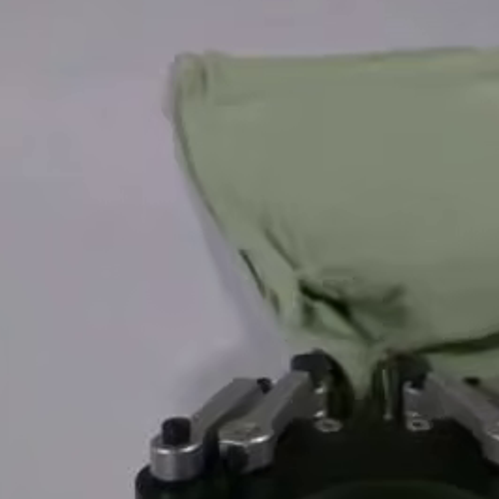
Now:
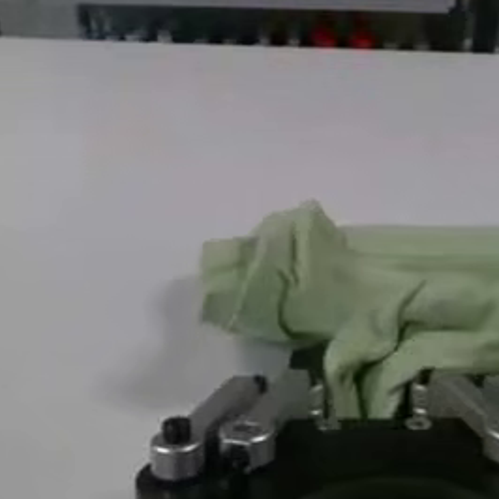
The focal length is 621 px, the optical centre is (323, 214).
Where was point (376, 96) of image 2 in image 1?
[265, 9]
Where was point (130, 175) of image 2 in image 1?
[59, 110]
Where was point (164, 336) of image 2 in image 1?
[151, 258]
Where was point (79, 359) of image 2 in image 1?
[87, 286]
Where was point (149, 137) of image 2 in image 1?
[61, 68]
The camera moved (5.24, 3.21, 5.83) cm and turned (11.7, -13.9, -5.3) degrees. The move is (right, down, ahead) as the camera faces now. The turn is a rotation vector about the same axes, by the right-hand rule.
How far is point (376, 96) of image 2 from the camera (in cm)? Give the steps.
In image 1: (265, 9)
Lens distortion: small
With the camera's turn undone = (265, 9) rotated by (-11.7, 13.9, 5.3) degrees = (429, 144)
Disparity in x = 429 - 376 = 53 px
Pixels from centre = 429 - 323 = 106 px
Depth = (focal length × move right - pixels from centre × move ahead) / disparity = (621 × 5.24 - 106 × 5.83) / 53 = (3254.04 - 617.98) / 53 = 2636.06 / 53 = 49.7 cm
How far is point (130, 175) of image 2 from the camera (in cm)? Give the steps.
In image 1: (59, 110)
Lens distortion: small
With the camera's turn undone = (59, 110) rotated by (-11.7, 13.9, 5.3) degrees = (230, 226)
Disparity in x = 230 - 130 = 100 px
Pixels from centre = 230 - 323 = -93 px
Depth = (focal length × move right - pixels from centre × move ahead) / disparity = (621 × 5.24 - (-93) × 5.83) / 100 = (3254.04 - (-542.19)) / 100 = 3796.23 / 100 = 38.0 cm
